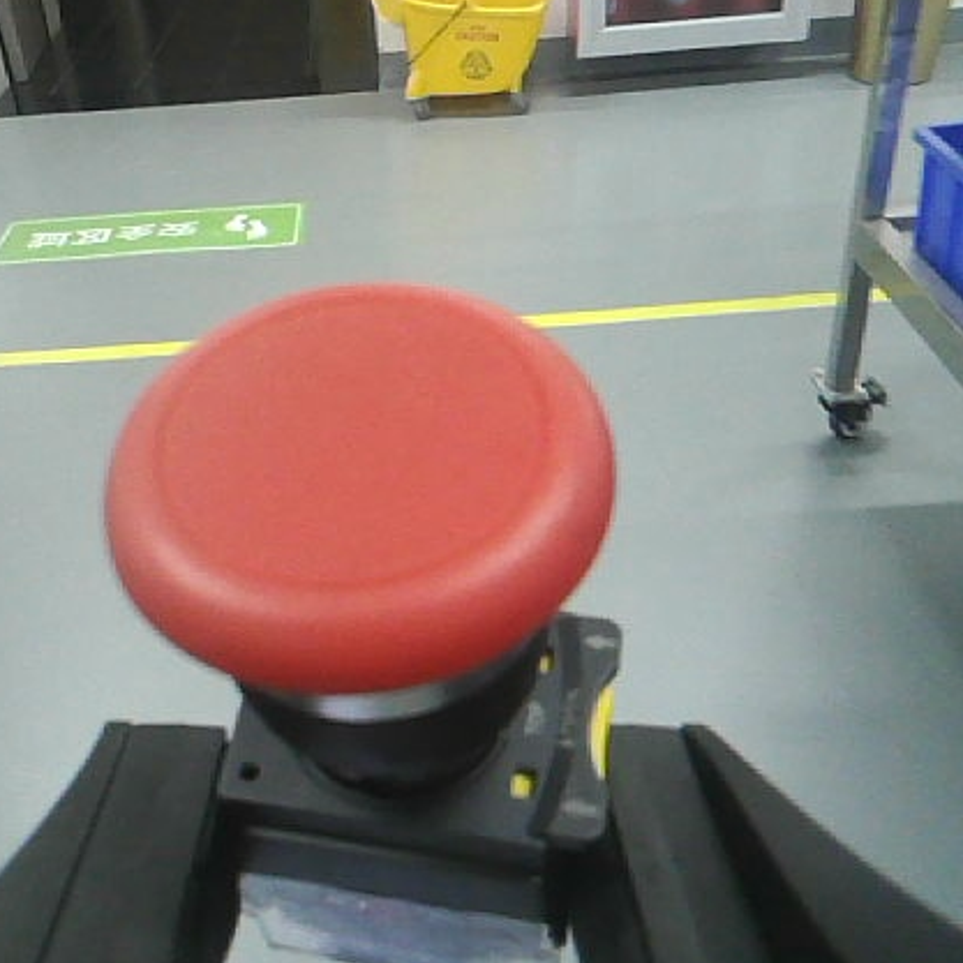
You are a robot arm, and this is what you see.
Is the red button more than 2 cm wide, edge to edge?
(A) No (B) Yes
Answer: B
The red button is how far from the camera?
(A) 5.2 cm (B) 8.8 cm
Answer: B
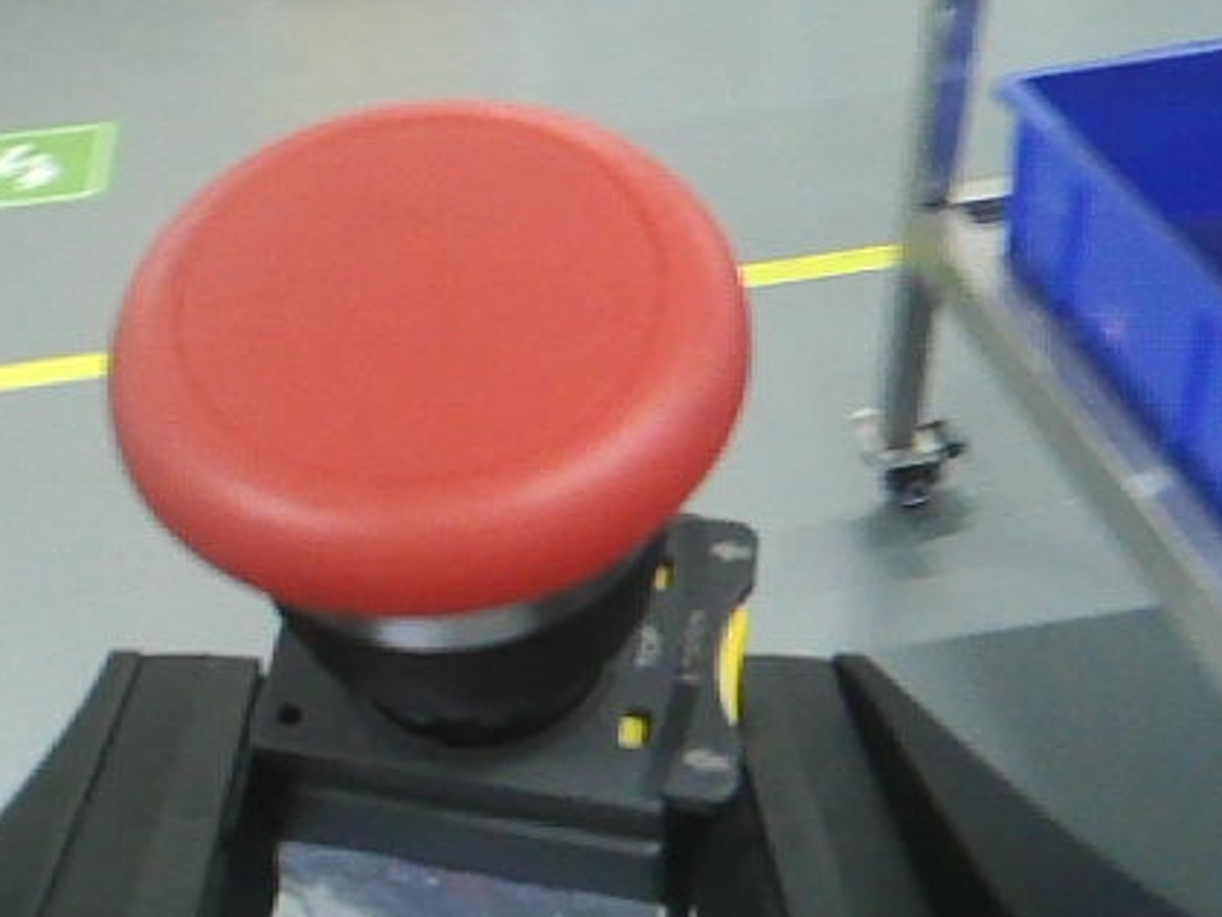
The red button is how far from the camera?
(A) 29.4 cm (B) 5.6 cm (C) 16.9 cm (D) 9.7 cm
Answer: D
